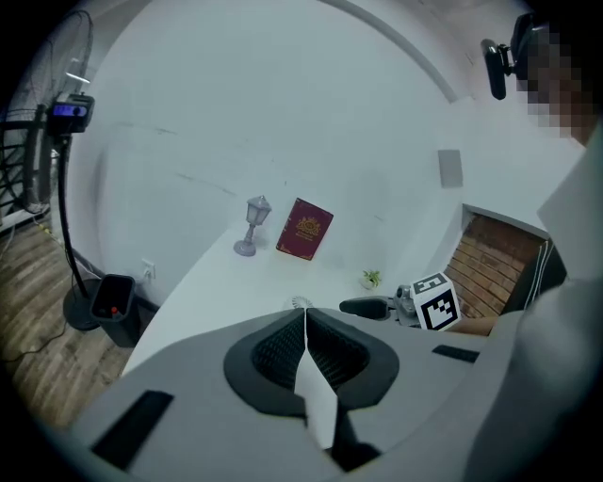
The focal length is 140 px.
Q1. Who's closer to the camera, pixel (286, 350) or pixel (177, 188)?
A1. Pixel (286, 350)

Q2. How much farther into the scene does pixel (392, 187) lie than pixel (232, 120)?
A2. 20.0 cm

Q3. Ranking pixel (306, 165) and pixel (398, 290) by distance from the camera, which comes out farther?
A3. Pixel (306, 165)

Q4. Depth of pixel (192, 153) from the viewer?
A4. 41.2 cm

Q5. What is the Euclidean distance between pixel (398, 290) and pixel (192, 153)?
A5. 75.1 cm

